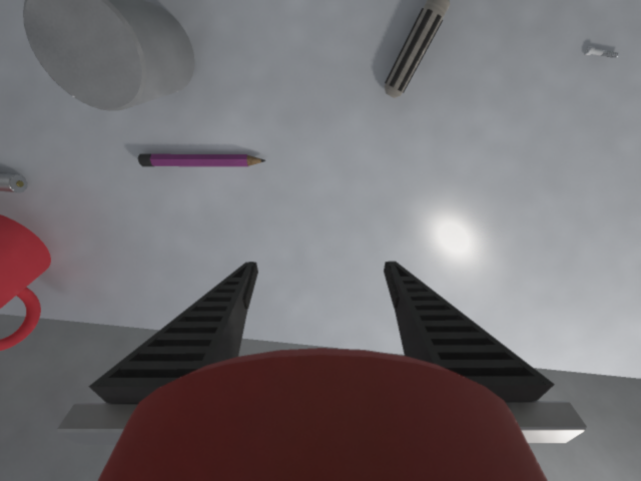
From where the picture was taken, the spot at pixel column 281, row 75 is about 175 millimetres away.
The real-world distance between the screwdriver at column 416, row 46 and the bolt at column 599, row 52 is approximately 124 millimetres.
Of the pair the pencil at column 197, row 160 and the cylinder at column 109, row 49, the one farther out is the pencil.
